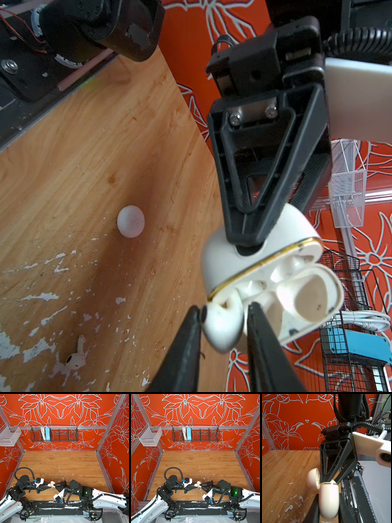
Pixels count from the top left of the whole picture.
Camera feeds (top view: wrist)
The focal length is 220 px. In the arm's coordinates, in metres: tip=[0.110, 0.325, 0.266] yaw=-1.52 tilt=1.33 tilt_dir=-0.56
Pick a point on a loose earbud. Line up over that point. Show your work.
Loose earbud: at (74, 360)
Spot straight below the gripper: (222, 315)
Gap right in the image ≈ 0.132 m (measured parallel to the ground, though from here the point appears left of the landing spot)
Gap up in the image ≈ -0.052 m
Image right, in the arm's axes = (cos(yaw), sin(yaw)) = (cos(-1.52), sin(-1.52)) = (0.051, -0.999)
Image up, in the arm's axes = (-sin(yaw), cos(yaw)) = (0.999, 0.051)
Move = gap right · image right + gap up · image up = 0.132 · (0.051, -0.999) + (-0.052) · (0.999, 0.051) = (-0.045, -0.135) m
New position = tip + move = (0.110, 0.325) + (-0.045, -0.135) = (0.065, 0.190) m
Distance to move = √((-0.045)² + (-0.135)²) = 0.142 m
Lined up already (within 0.02 m)? 0.142 ≥ 0.02, so no
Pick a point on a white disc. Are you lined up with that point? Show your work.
White disc: at (130, 221)
Spot straight below the gripper: (222, 315)
Gap right in the image ≈ 0.158 m (measured parallel to the ground, though from here the point appears left of the landing spot)
Gap up in the image ≈ 0.118 m
Image right, in the arm's axes = (cos(yaw), sin(yaw)) = (cos(-1.52), sin(-1.52)) = (0.051, -0.999)
Image up, in the arm's axes = (-sin(yaw), cos(yaw)) = (0.999, 0.051)
Move = gap right · image right + gap up · image up = 0.158 · (0.051, -0.999) + 0.118 · (0.999, 0.051) = (0.126, -0.152) m
New position = tip + move = (0.110, 0.325) + (0.126, -0.152) = (0.236, 0.173) m
Distance to move = √(0.126² + (-0.152)²) = 0.197 m
Lined up (within 0.02 m)? 0.197 ≥ 0.02, so no
